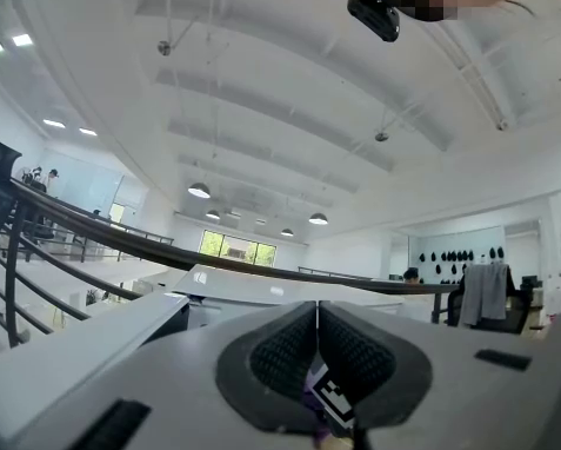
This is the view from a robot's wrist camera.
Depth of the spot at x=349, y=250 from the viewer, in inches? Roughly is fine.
198 in
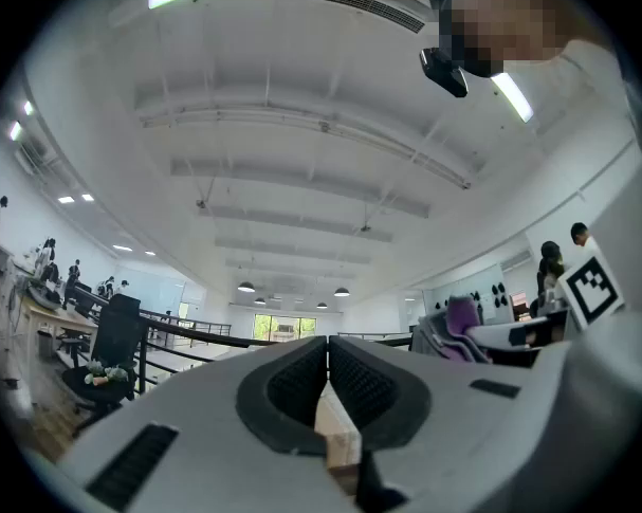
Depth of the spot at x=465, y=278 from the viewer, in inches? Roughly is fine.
150 in
